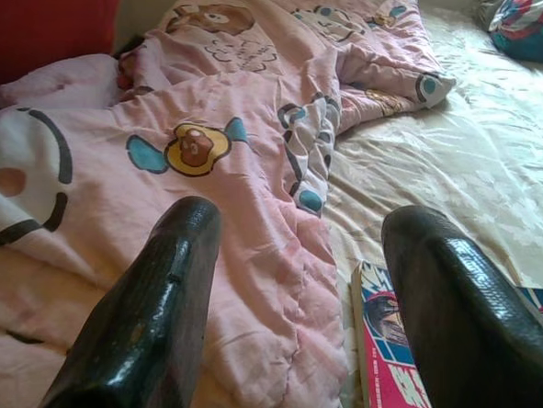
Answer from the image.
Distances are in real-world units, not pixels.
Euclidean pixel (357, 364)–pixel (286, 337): 8.0 centimetres.
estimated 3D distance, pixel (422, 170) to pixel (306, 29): 43.0 centimetres.
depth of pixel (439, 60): 93.6 centimetres.
